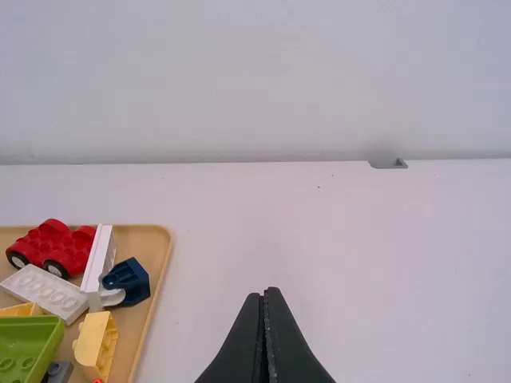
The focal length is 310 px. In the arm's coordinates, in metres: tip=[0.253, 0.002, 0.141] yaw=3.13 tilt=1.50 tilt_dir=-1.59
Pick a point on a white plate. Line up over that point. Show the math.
White plate: pixel (44, 289)
Spot straight below the gripper: below the image
Error right in the image ≈ -0.215 m
Error up in the image ≈ 0.152 m
Image right, in the arm's axes = (cos(yaw), sin(yaw)) = (cos(3.13), sin(3.13)) = (-1.000, 0.012)
Image up, in the arm's axes = (-sin(yaw), cos(yaw)) = (-0.012, -1.000)
Move = error right × image right + error up × image up = -0.215 × (-1.000, 0.012) + 0.152 × (-0.012, -1.000) = (0.213, -0.155) m
Target = tip + move = (0.253, 0.002) + (0.213, -0.155) = (0.466, -0.153) m
Length of the move = √(0.213² + (-0.155)²) = 0.263 m
Lined up to begin with (within 0.02 m)? 0.263 ≥ 0.02, so no
